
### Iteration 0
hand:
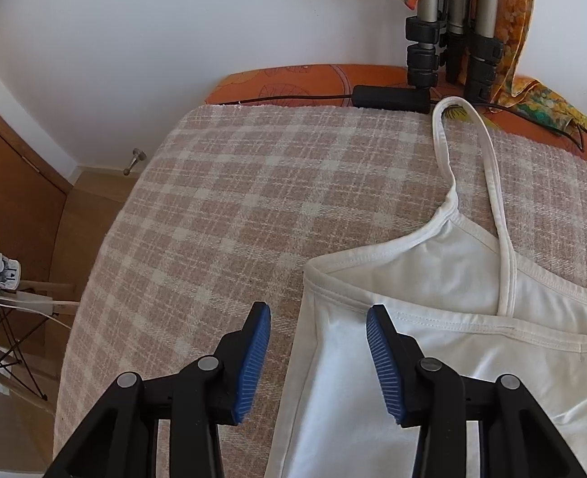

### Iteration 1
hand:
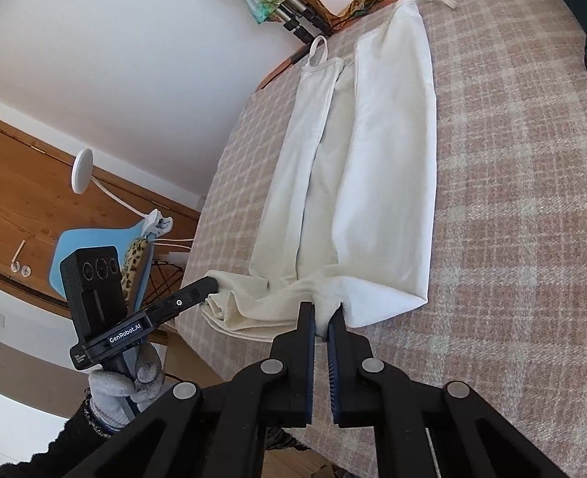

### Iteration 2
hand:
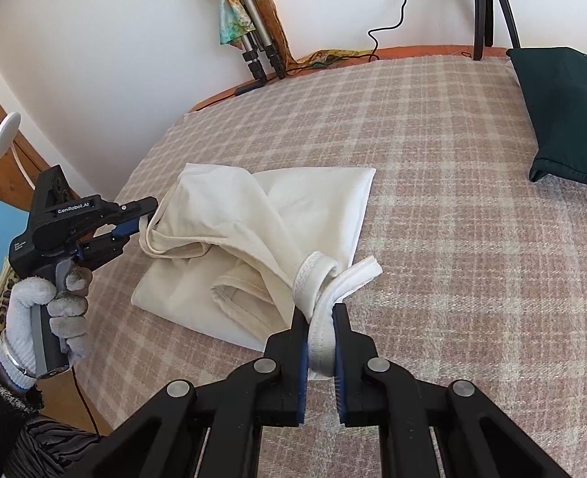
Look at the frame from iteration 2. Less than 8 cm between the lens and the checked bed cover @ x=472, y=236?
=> No.
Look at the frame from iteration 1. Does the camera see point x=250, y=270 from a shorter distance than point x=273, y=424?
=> No.
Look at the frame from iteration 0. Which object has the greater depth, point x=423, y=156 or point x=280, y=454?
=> Point x=423, y=156.
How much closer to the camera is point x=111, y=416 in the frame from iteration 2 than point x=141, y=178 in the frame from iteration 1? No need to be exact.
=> 135 cm.
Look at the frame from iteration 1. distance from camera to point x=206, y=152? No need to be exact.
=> 116 cm.
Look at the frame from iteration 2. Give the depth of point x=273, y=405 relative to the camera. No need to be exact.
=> 6 cm.
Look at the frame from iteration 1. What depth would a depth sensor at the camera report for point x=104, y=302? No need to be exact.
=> 23 cm.
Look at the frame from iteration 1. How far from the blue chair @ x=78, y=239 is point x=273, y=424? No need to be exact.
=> 115 cm.
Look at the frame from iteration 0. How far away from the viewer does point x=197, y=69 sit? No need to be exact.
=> 34 cm.
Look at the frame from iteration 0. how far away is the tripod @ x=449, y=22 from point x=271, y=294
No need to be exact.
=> 24 cm.
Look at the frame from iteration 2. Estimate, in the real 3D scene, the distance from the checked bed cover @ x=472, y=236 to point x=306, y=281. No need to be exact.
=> 12 cm.
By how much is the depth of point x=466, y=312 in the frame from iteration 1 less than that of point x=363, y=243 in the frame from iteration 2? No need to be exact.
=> 6 cm.
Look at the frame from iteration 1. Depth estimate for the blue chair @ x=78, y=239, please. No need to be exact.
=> 85 cm.
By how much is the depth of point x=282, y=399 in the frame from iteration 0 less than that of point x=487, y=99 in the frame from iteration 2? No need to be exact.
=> 9 cm.
